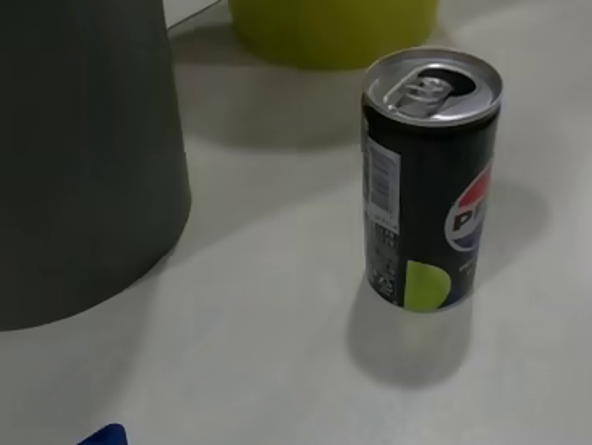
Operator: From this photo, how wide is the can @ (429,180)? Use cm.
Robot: That'd be about 5.0 centimeters.
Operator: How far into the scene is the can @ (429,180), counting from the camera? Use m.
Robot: About 0.233 meters.
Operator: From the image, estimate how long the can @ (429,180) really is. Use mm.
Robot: 112 millimeters or so.
